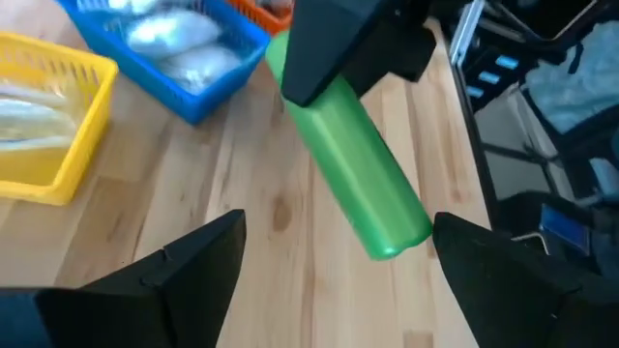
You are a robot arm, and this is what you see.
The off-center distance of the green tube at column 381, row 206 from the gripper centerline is 1.5 cm right.
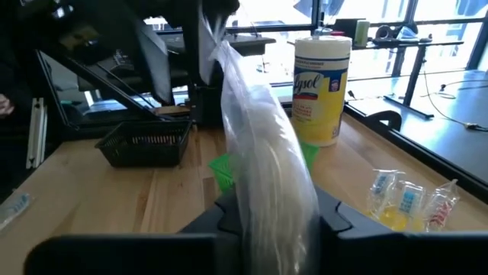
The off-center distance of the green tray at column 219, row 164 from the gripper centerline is 5.7 cm left.
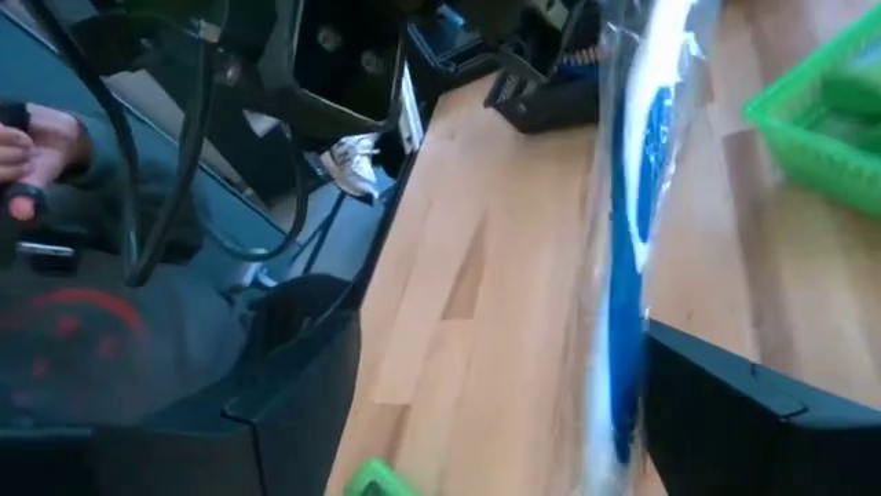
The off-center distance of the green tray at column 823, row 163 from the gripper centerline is 18.1 cm right.
